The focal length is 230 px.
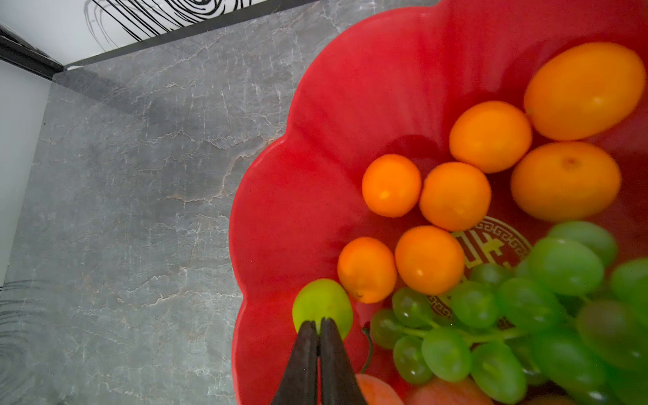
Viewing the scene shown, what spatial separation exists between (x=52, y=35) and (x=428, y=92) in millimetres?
608

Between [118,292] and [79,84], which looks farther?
[79,84]

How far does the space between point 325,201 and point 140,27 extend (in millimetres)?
389

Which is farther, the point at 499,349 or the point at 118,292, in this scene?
the point at 118,292

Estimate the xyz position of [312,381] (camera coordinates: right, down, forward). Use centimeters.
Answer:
(-0.1, 4.8, 6.5)

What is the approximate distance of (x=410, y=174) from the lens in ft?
0.385

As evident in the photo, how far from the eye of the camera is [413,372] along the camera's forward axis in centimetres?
10.5

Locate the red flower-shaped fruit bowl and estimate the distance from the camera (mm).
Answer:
(316, 140), 133 mm

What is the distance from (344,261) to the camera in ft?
0.417

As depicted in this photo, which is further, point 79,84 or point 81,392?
point 79,84

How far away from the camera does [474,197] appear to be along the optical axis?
0.104 metres

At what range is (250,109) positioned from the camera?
0.683ft

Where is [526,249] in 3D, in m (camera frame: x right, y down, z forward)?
(0.106, 0.023, 0.115)

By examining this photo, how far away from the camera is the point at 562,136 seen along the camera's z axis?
9.3 cm

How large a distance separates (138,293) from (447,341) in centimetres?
28.6

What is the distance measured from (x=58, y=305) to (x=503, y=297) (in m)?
0.485

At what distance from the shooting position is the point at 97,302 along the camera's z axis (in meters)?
0.269

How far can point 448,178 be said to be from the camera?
109 mm
